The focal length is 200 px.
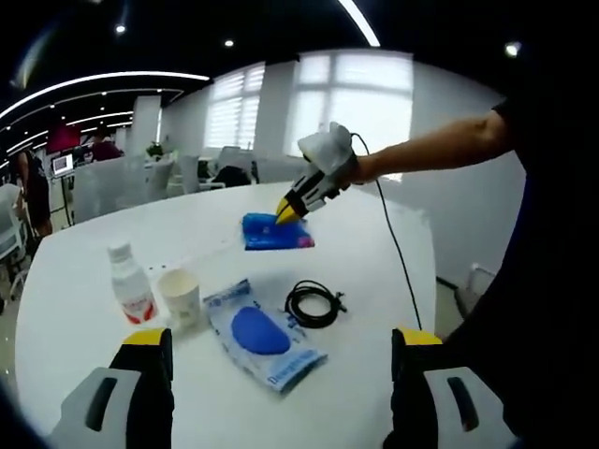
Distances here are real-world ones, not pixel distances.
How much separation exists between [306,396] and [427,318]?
1.013 ft

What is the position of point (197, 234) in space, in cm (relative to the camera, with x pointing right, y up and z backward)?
(-26.6, 0.6, -52.6)

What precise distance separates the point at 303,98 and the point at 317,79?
14.14 inches

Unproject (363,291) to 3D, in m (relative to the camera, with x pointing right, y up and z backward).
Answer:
(0.159, -0.120, -0.405)

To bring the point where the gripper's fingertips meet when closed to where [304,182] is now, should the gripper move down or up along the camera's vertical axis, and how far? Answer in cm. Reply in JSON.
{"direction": "up", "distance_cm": 13.4}

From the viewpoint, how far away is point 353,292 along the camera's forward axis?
398 millimetres

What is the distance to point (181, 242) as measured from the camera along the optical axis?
47.5 centimetres

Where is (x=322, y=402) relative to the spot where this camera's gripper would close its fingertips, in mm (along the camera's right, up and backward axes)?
(44, -166, -66)

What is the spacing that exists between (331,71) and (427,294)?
2807 mm

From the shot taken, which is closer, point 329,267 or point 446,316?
point 329,267

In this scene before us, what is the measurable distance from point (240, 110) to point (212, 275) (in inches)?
144.35

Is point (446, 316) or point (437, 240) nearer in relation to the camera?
point (446, 316)

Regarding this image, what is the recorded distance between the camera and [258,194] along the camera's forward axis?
3.051ft

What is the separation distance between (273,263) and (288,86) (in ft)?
9.879

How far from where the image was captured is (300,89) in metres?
2.287

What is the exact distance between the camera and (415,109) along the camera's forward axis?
5.022ft

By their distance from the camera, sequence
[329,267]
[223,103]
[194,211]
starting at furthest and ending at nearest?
[223,103] > [194,211] > [329,267]

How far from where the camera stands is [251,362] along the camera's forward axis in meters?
0.231

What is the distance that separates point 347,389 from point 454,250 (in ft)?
7.617

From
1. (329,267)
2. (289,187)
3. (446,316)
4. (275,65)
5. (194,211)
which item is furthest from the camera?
(275,65)

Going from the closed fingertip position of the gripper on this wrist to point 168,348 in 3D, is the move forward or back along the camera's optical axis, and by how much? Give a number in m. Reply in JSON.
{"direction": "back", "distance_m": 0.043}

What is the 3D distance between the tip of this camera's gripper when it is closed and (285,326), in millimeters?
192

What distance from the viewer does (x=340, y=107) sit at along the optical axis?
6.834 feet

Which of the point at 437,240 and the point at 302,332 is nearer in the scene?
the point at 302,332

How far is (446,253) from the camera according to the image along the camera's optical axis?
176.7 cm

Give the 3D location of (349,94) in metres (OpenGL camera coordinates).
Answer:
(0.732, 1.769, -1.944)

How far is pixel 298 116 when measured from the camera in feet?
8.163
